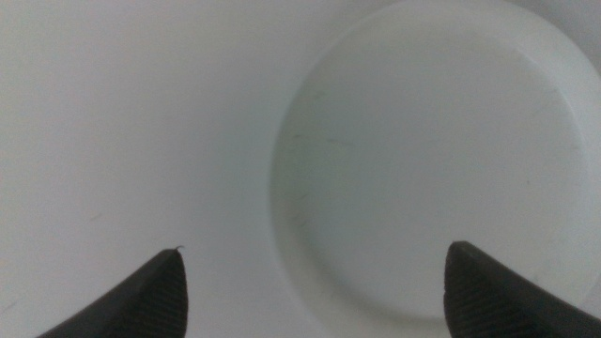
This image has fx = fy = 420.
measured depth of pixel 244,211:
8.8 in
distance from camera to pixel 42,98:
8.3 in
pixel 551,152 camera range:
9.5 in
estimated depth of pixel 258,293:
8.9 in
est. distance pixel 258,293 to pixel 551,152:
7.2 in
